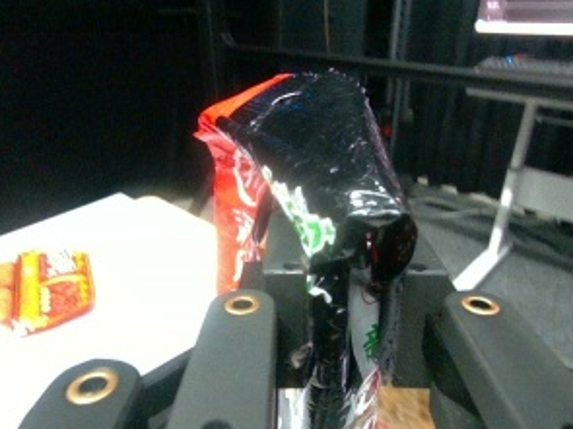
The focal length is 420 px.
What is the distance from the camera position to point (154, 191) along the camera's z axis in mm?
1623

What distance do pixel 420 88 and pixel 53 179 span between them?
167.6 centimetres

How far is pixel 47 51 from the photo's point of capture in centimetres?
117.1

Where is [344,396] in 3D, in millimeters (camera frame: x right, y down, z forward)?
(12, 37, 84)

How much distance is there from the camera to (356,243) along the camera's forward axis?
2.98 inches

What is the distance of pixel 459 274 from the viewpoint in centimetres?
157.3

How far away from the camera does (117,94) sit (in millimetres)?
1375

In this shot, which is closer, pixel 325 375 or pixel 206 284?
pixel 325 375

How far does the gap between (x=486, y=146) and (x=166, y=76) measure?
4.799 feet

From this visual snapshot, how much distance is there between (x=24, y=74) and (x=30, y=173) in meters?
0.275

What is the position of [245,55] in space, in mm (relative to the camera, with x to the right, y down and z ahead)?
(-140, -548, 1462)

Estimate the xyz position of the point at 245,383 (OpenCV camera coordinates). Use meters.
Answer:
(-0.005, 0.022, 0.055)

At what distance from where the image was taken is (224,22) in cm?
149.9

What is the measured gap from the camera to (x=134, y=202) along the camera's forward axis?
75.3 cm

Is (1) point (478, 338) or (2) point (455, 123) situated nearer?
(1) point (478, 338)

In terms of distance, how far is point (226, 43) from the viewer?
4.979ft

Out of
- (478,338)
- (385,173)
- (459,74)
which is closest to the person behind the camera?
(478,338)

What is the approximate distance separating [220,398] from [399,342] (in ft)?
0.141

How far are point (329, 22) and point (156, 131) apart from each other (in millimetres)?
720

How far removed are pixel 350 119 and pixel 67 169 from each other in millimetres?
1401

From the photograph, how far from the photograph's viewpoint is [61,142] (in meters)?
1.280

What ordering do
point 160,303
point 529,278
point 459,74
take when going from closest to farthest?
point 160,303, point 459,74, point 529,278

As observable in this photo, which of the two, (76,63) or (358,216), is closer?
(358,216)
